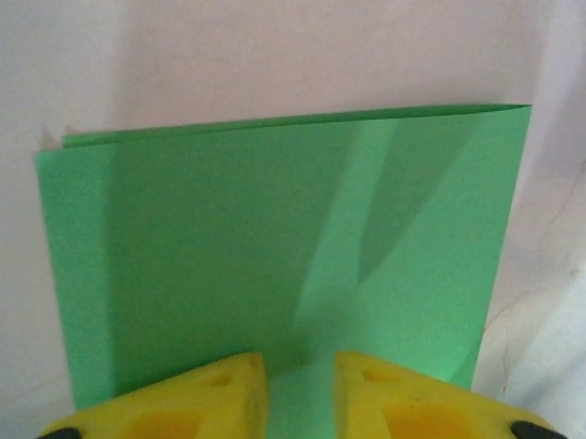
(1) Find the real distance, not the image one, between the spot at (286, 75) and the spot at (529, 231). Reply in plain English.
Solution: The segment joining the spot at (286, 75) and the spot at (529, 231) has a length of 0.098 meters.
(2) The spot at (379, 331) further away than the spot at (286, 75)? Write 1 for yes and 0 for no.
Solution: 1
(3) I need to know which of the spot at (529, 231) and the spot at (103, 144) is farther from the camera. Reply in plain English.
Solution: For the spot at (529, 231) versus the spot at (103, 144), the deeper object is the spot at (529, 231).
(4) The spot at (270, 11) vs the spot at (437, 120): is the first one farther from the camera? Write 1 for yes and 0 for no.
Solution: 0
